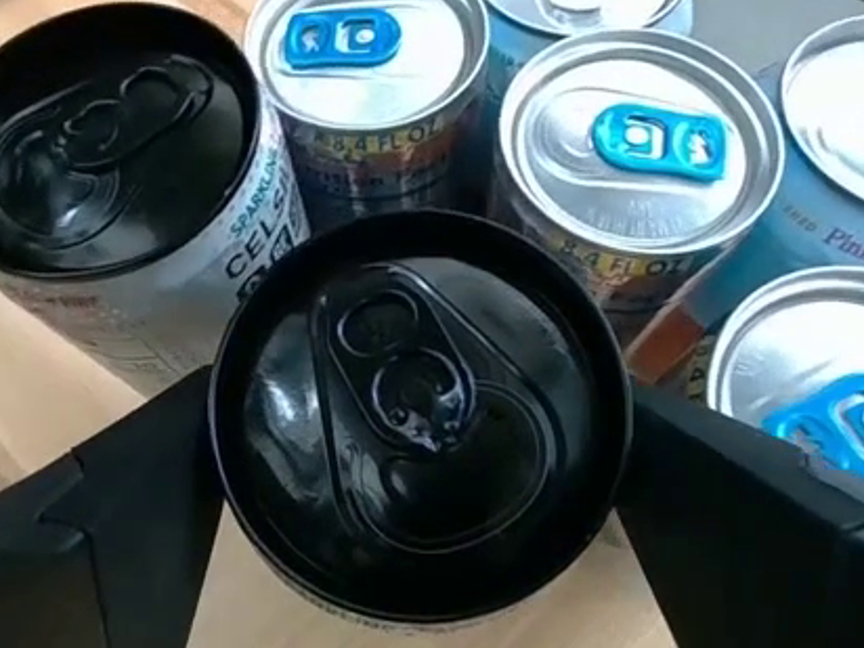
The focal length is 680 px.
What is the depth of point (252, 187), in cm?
10.8
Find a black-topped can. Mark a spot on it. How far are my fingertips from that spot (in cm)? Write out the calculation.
Where the fingertips would meet: at (431, 392), depth ≈ 10.9 cm
Black-topped can: at (116, 200), depth ≈ 10.7 cm
Forward = object depth − fingertip depth = 10.7 − 10.9 = -0.2 cm
Right of the fingertips ≈ -5.0 cm
Down from the fingertips ≈ -3.1 cm
Distance = √(forward² + right² + down²) = √((-0.2)² + (-5.0)² + (-3.1)²) = 5.9 cm
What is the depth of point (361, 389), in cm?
9.3
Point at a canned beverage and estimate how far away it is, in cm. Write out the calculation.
Location: (638, 162)
Edge pixels: (532, 60), (726, 249)
Span in pixels = √((726 − 532)² + (249 − 60)²) = 271 px
Actual span ≈ 5.3 cm
Depth = focal length × actual span / span in pixels = 680 × 5.3 / 271 = 13.3 cm
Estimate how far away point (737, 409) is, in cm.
10.8
